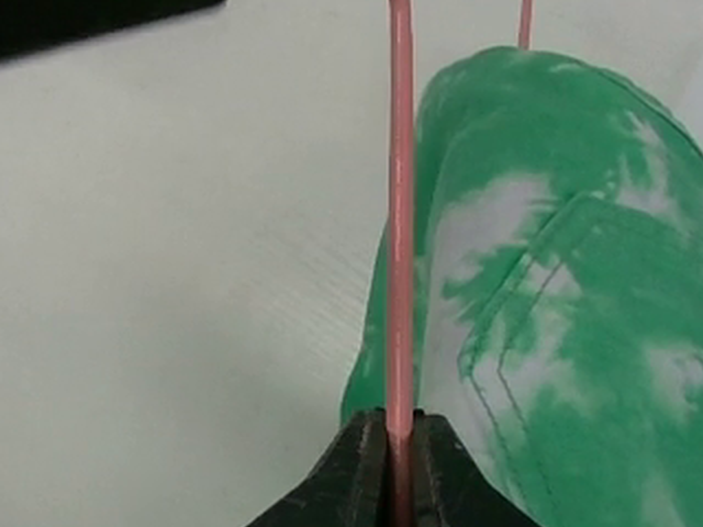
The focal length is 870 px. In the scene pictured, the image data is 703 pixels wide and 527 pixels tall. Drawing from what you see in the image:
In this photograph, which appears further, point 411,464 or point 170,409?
point 170,409

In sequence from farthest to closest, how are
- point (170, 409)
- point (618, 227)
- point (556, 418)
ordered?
point (170, 409) → point (618, 227) → point (556, 418)

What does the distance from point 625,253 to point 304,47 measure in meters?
0.324

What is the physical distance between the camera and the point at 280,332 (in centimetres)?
46.3

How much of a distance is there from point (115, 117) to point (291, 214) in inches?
5.35

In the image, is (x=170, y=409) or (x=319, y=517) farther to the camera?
(x=170, y=409)

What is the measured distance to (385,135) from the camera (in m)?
0.491

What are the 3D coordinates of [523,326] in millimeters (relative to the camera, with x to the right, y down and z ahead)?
(46, 17, 230)

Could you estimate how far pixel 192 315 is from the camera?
47.9cm

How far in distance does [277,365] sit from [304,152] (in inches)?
4.91

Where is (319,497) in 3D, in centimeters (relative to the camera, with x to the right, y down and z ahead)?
(-0.4, 2.7, 10.0)

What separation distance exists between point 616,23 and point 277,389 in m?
0.275

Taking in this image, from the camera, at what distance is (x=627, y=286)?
0.786 feet

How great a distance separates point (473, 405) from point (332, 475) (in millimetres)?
116

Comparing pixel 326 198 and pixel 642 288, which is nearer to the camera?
pixel 642 288

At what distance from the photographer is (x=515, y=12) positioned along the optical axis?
1.644 ft

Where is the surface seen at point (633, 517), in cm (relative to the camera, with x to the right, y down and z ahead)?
(7.1, 6.4, 21.2)

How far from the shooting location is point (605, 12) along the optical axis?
1.599ft

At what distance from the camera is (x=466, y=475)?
10.6cm

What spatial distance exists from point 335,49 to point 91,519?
0.296m

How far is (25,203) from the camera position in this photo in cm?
53.2

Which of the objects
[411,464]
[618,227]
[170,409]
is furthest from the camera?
[170,409]

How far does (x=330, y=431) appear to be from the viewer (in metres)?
0.437
